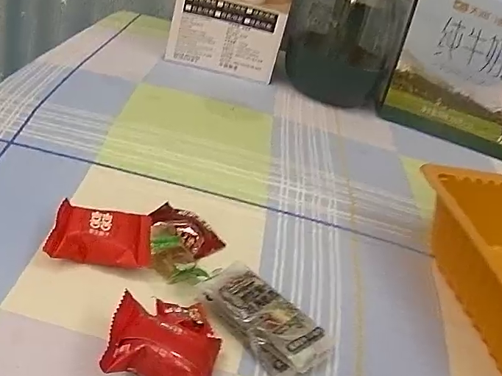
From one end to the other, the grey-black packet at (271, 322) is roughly 8.3cm.
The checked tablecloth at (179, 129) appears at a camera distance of 51.0cm.
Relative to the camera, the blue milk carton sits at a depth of 56.0cm.
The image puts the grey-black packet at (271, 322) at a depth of 31.8cm.
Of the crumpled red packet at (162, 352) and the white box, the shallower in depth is the crumpled red packet.
